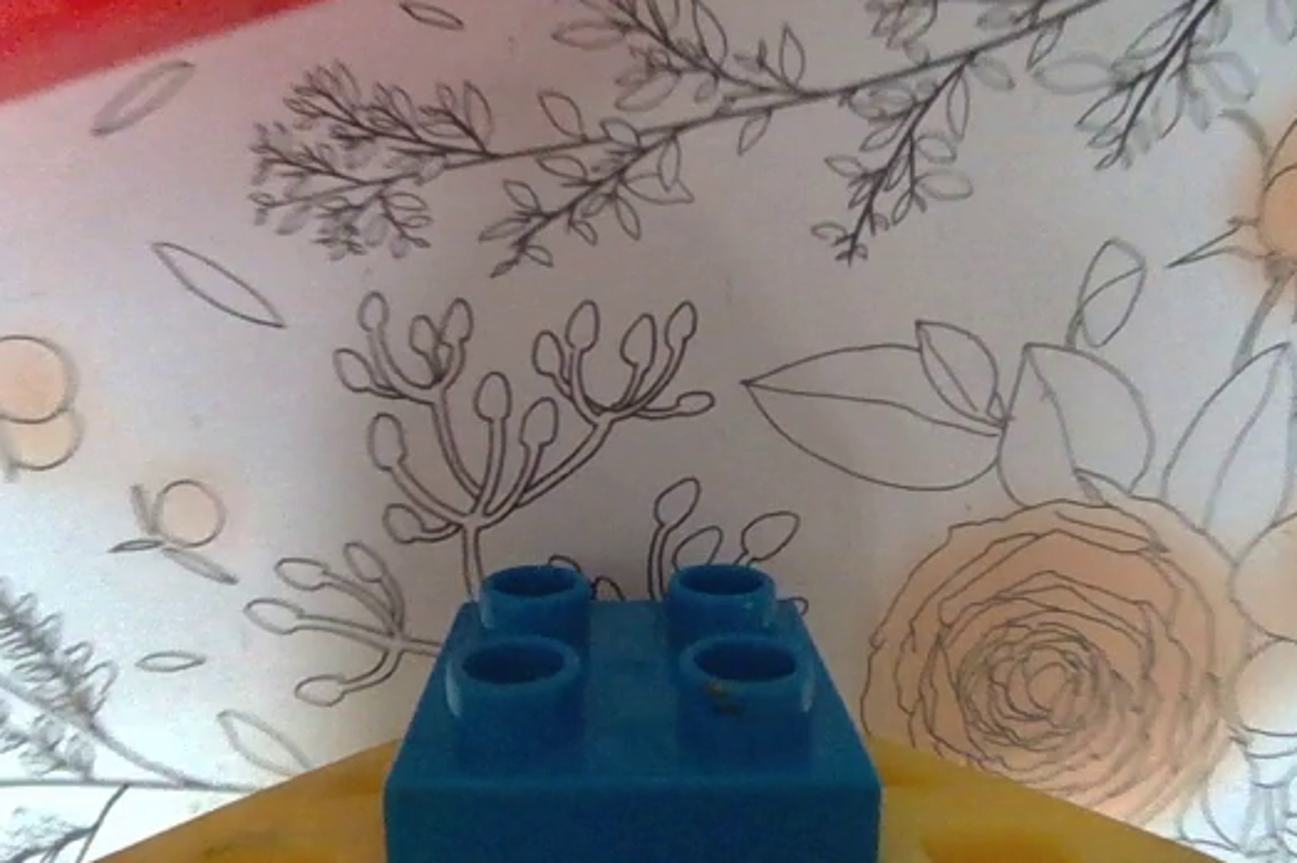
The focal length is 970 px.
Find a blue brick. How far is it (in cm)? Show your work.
Location: (636, 787)
Edges: (388, 787), (879, 787)
Span in pixels = 879 − 388 = 491 px
Physical span ≈ 3.0 cm
Depth = focal length × physical span ÷ span in pixels = 970 × 3.0 ÷ 491 = 5.9 cm
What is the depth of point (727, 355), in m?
0.09
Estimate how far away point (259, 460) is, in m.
0.10
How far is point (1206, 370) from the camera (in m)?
0.10
